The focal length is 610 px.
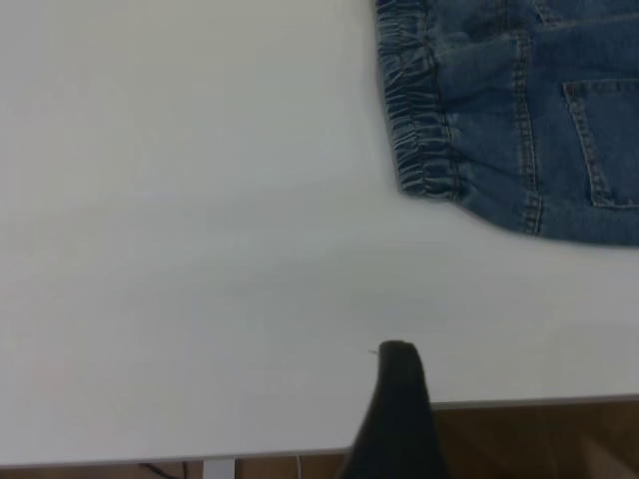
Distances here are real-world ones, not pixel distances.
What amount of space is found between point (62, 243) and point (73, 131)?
0.110 m

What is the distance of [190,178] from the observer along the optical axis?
51.7cm

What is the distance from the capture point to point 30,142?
53.9 cm

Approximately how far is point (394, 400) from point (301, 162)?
0.432 m

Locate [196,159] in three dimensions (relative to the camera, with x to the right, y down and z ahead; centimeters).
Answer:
(-11.1, -7.5, 52.4)

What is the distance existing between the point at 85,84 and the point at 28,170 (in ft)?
0.323

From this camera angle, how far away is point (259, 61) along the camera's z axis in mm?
564

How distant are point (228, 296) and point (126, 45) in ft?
0.911

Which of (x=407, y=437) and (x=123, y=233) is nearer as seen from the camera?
(x=407, y=437)

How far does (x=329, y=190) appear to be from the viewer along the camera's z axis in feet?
1.667

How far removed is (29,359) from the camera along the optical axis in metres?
0.459

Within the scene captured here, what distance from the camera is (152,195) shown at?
1.676ft

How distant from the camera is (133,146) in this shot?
53.2cm

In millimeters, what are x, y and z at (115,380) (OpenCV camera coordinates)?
(-153, 98, 448)

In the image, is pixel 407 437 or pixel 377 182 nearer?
pixel 407 437

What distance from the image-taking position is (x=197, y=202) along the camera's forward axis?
50.7 cm

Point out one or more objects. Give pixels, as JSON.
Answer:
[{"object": "waistband", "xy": [413, 109]}]
